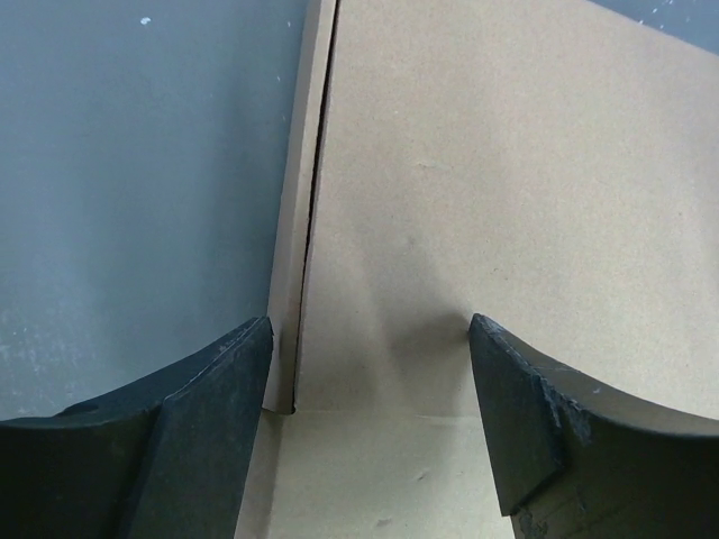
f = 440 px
[request] When you look at this picture and think about how far things are from the camera, which would you say is nearer, the point at 581,480 or the point at 260,138?
[reply] the point at 581,480
[request] Which one is less deep in the scene, the point at 354,207 or the point at 92,210?
[reply] the point at 354,207
[request] So which is further, the point at 119,428 or the point at 183,24?
[reply] the point at 183,24
[request] depth from camera for the point at 234,64
[reply] 20.0 centimeters
